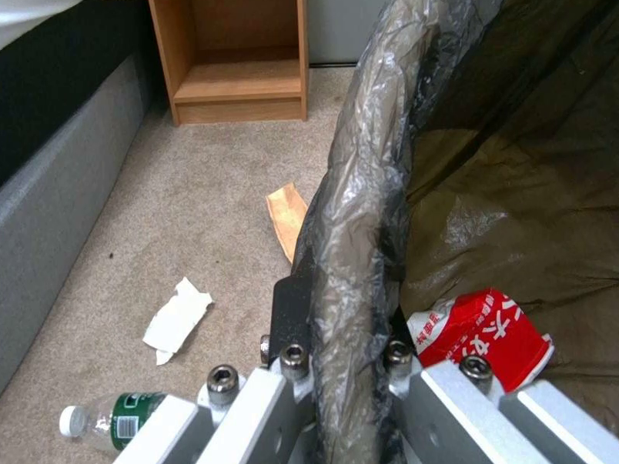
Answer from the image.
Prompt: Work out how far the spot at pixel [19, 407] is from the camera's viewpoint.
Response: Approximately 51.1 cm

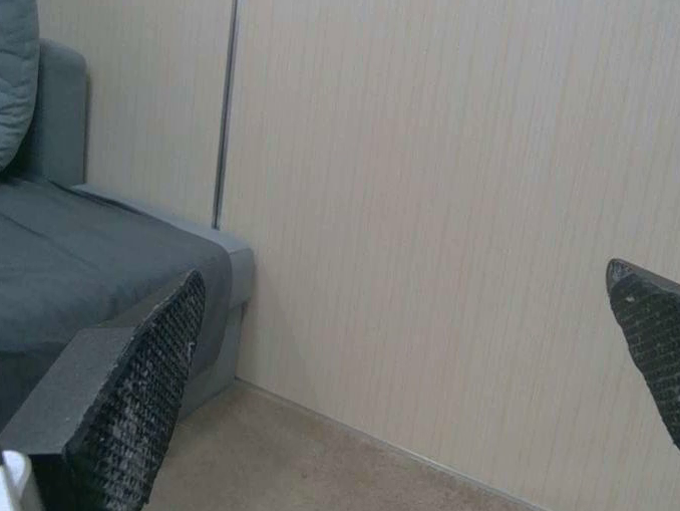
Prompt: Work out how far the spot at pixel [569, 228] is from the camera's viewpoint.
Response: Approximately 94.0 cm

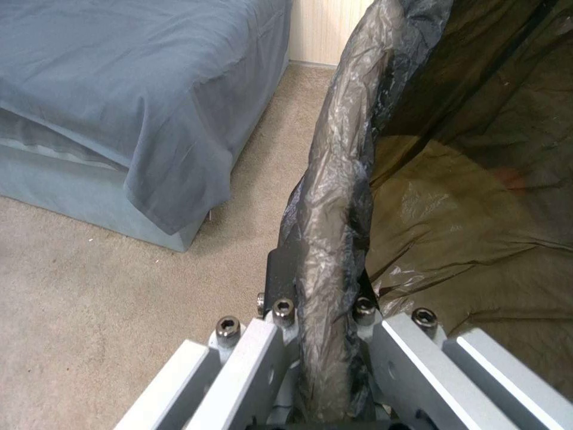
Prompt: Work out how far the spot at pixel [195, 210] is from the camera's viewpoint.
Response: Approximately 49.8 cm

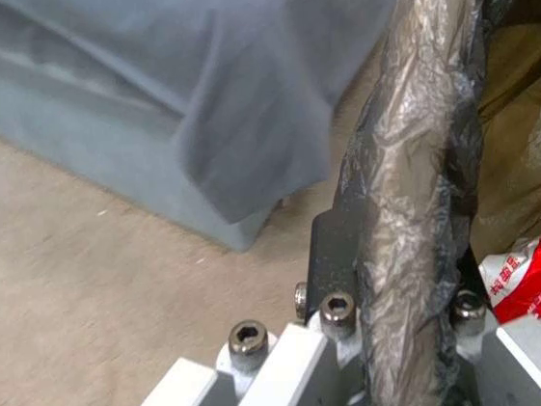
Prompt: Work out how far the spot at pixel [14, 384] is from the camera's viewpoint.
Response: Approximately 58.2 cm

